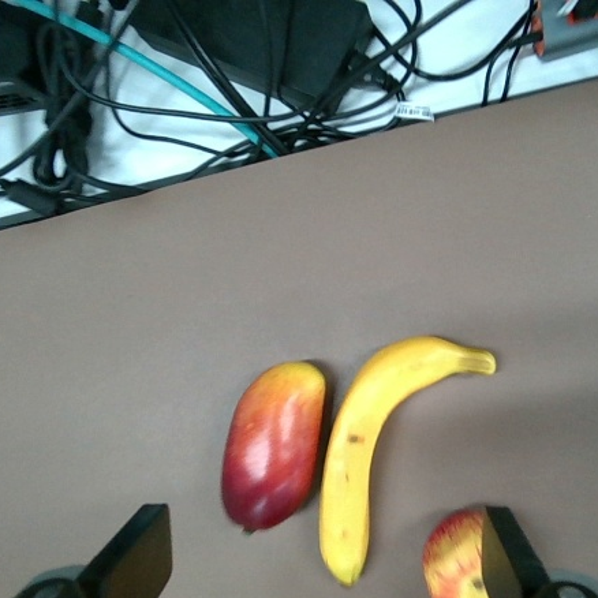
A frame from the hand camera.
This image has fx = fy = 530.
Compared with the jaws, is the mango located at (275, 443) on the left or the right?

left

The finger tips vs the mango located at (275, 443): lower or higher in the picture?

lower

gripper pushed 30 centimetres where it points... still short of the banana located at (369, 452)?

no

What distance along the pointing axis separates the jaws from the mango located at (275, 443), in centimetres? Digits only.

18.4

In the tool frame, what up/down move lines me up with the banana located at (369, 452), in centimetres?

3.5 down

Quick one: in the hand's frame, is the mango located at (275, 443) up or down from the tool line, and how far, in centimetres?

2.6 down

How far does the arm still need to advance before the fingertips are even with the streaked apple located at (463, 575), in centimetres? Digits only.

14.7

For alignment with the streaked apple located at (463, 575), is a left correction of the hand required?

no

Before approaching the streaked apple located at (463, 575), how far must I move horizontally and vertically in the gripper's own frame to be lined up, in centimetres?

7.3 right and 9.7 down

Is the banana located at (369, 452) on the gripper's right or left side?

right

